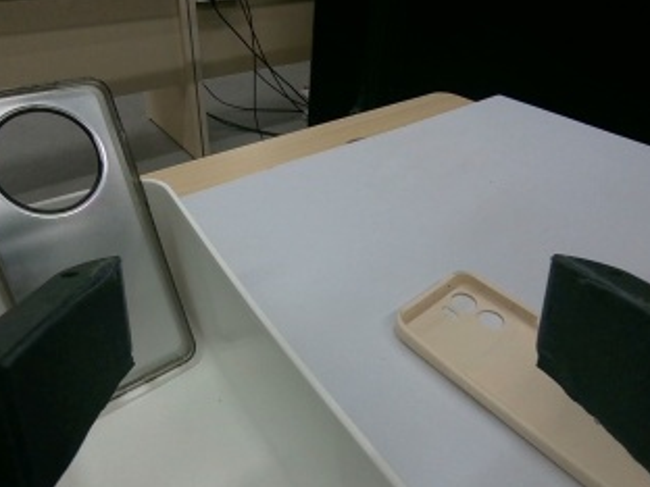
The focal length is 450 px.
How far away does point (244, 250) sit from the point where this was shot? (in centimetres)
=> approximately 35.3 cm
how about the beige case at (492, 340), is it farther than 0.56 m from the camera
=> nope
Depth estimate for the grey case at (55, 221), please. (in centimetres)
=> approximately 21.6 cm
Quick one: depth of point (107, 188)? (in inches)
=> approximately 9.1 in
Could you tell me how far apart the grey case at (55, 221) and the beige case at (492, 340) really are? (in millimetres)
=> approximately 264 mm
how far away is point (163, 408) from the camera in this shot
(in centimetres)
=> approximately 23.7 cm
